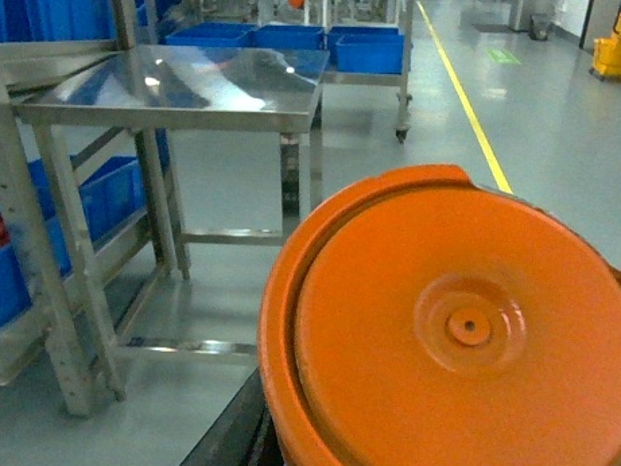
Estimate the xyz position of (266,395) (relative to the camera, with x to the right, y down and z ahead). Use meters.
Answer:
(-0.005, 0.020, 0.065)

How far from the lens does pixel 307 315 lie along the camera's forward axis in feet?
0.22

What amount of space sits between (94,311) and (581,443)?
1.32 m

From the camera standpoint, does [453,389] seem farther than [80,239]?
No

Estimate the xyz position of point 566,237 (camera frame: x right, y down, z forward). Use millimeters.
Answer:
(33, 1, 67)

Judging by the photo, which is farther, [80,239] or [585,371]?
[80,239]

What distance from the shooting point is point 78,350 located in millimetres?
1272

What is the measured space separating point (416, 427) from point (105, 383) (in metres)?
1.55

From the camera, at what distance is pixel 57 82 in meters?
1.19

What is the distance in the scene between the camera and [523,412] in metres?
0.06

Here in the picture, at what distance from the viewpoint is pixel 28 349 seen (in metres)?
1.17

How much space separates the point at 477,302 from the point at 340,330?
1.7 centimetres

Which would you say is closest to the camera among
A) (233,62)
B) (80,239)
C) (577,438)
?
(577,438)

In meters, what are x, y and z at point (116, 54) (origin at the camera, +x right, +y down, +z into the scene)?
(-0.505, -0.467, 1.456)

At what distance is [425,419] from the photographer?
63 mm

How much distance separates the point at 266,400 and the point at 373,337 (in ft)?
0.05

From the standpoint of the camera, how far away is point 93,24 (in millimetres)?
1459

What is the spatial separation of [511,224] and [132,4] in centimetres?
162.0

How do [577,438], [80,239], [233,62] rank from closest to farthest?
[577,438], [80,239], [233,62]

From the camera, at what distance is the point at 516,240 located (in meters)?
0.07

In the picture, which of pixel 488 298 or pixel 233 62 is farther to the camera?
pixel 233 62

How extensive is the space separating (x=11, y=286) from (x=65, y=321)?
0.435 ft

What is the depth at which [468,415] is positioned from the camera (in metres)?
0.06
